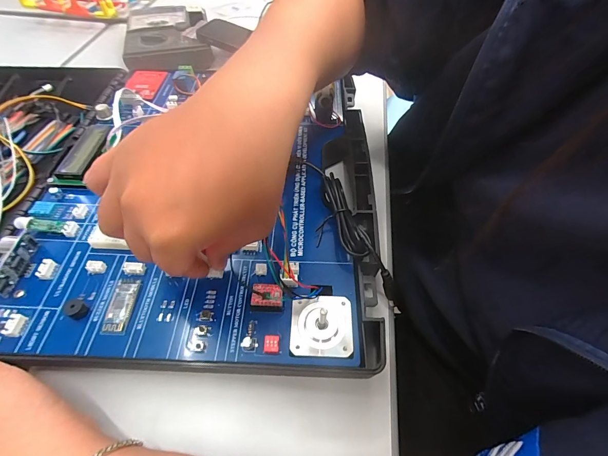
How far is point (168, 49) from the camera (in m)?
0.453
